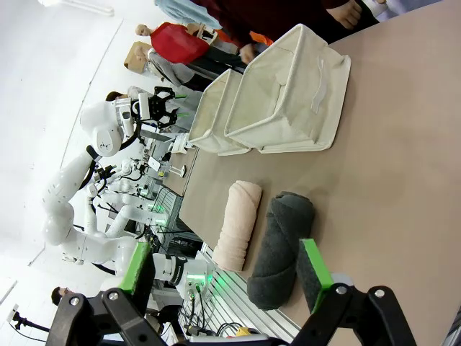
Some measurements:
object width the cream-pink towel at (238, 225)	7.3 cm
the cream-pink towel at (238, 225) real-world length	21.2 cm
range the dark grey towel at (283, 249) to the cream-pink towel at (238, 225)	19.1 cm
